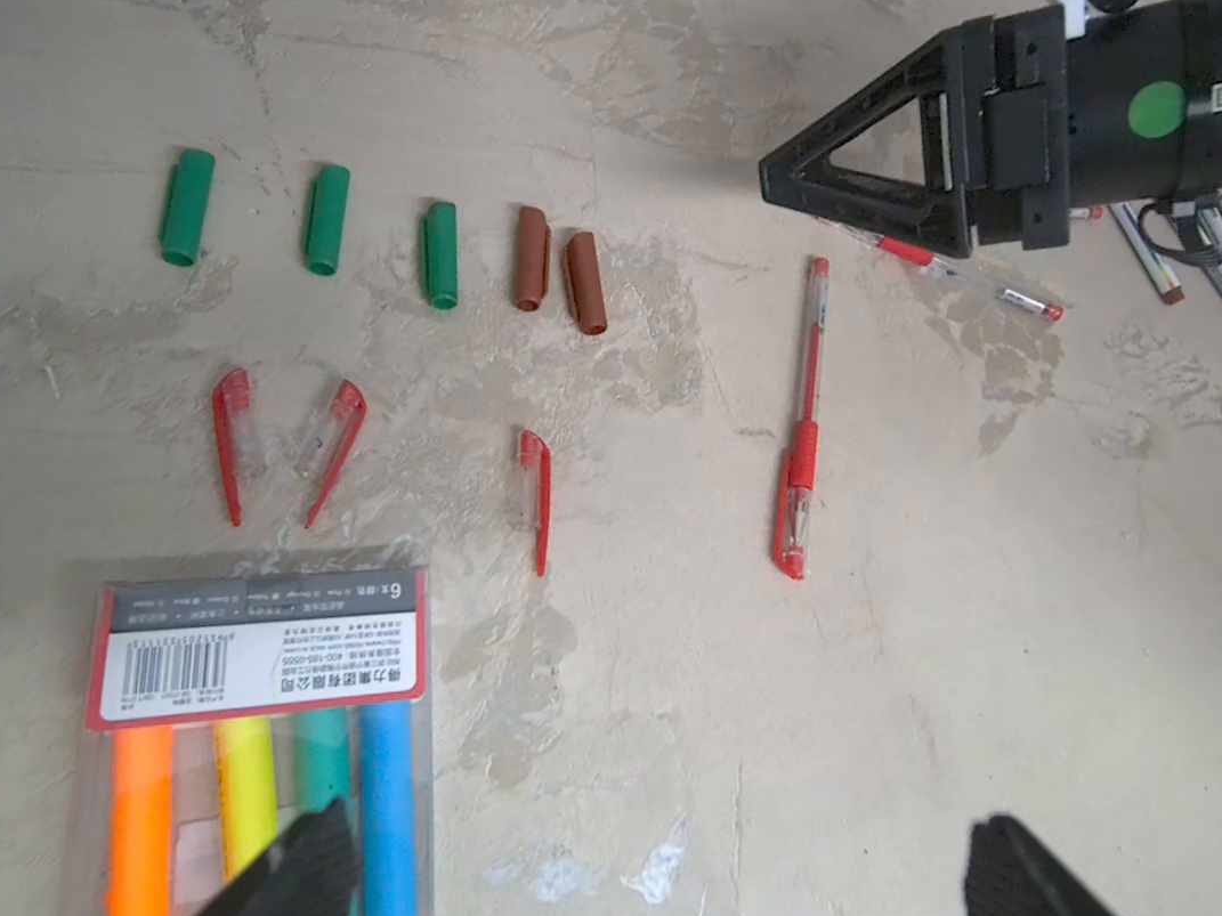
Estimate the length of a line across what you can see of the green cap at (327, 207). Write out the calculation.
Real span ~ 4.5 cm
Endpoints: (318, 274), (333, 164)
Span in pixels = sqrt((333 - 318)**2 + (274 - 164)**2) = 111 px
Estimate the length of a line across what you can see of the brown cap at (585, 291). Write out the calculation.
Real span ~ 4.3 cm
Endpoints: (576, 233), (593, 335)
Span in pixels = sqrt((593 - 576)**2 + (335 - 233)**2) = 103 px
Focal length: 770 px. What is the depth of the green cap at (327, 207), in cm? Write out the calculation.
Depth = focal length * real span / span in pixels = 770 * 4.5 / 111 = 31.2 cm
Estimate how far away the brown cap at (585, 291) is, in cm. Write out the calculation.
Depth = focal length * real span / span in pixels = 770 * 4.3 / 103 = 32.1 cm
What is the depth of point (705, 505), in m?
0.314
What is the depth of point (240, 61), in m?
0.317
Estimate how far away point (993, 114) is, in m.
0.239
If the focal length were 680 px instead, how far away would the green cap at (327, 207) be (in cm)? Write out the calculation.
Depth = focal length * real span / span in pixels = 680 * 4.5 / 111 = 27.6 cm
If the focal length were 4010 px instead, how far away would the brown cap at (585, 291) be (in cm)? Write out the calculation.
Depth = focal length * real span / span in pixels = 4010 * 4.3 / 103 = 167.4 cm
